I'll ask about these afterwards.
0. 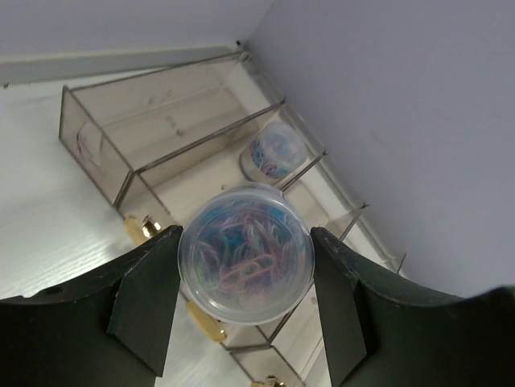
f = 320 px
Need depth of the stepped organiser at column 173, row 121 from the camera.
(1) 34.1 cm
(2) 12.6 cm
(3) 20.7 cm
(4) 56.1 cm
(1) 34.1 cm
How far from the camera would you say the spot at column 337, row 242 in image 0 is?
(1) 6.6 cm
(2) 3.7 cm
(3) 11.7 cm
(3) 11.7 cm
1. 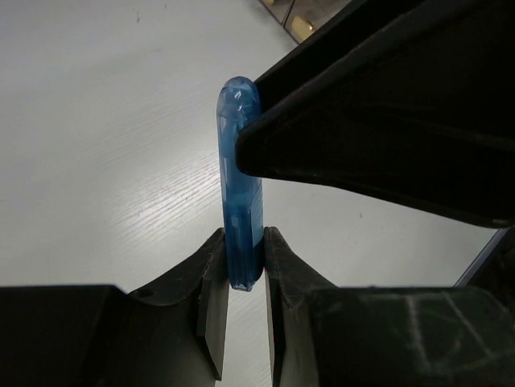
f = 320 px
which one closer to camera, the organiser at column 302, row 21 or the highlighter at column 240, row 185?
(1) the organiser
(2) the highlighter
(2) the highlighter
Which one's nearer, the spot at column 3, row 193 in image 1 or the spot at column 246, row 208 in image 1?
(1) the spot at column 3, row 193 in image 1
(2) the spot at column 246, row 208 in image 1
(2) the spot at column 246, row 208 in image 1
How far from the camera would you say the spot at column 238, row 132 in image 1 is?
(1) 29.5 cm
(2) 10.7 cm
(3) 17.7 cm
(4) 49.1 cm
(2) 10.7 cm
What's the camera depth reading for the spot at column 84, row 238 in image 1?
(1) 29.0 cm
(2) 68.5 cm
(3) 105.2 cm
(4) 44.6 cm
(1) 29.0 cm
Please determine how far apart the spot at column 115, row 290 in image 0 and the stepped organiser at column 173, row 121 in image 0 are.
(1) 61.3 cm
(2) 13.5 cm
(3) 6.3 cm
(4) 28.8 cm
(4) 28.8 cm
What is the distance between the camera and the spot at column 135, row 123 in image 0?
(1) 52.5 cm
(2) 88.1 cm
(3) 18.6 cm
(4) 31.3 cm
(4) 31.3 cm
